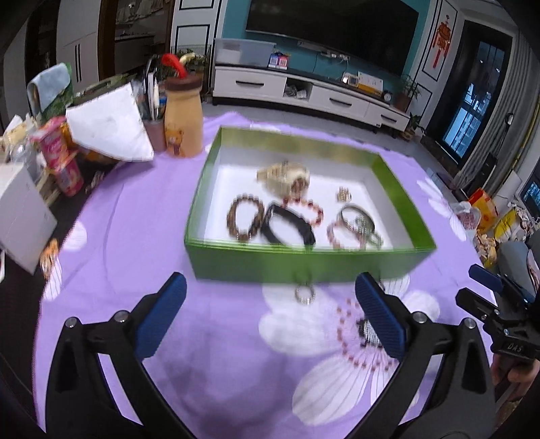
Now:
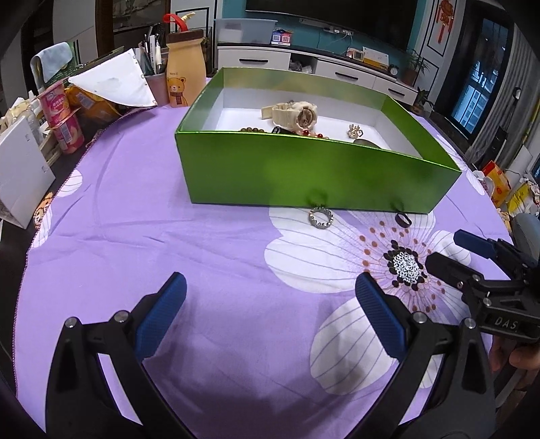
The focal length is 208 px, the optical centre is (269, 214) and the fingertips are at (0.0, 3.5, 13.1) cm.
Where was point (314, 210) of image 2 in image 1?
[299, 288]
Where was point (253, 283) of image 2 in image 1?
[247, 346]
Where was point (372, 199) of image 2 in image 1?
[352, 270]
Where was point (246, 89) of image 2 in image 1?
[243, 148]
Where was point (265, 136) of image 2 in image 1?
[262, 250]
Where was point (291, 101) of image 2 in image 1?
[285, 162]
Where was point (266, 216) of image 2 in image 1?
[259, 294]
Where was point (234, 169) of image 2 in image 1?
[234, 266]
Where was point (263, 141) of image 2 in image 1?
[260, 253]
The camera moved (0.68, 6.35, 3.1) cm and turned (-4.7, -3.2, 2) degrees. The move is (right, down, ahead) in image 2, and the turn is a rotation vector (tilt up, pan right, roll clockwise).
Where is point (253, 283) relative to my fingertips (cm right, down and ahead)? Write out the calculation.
Same point in image 1: (247, 346)
Lens distortion: too large to triangulate
Estimated depth ≈ 14.1 cm
Right of the camera ≈ -1.2 cm
Down from the camera ≈ 4.9 cm
From the fingertips = (right, down, depth) - fingertips = (-1.2, 4.9, 14.1) - (0.0, 3.5, 13.1) = (-1.2, 1.4, 1.0) cm
Would the fingertips close on that exact spot? maybe
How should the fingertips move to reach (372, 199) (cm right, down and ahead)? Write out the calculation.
Same point in image 1: (352, 270)
Lens distortion: too large to triangulate
Estimated depth ≈ 18.0 cm
Right of the camera ≈ 9.8 cm
Down from the camera ≈ -1.4 cm
From the fingertips = (right, down, depth) - fingertips = (9.8, -1.4, 18.0) - (0.0, 3.5, 13.1) = (9.8, -4.9, 4.9) cm
Would the fingertips close on that exact spot? no
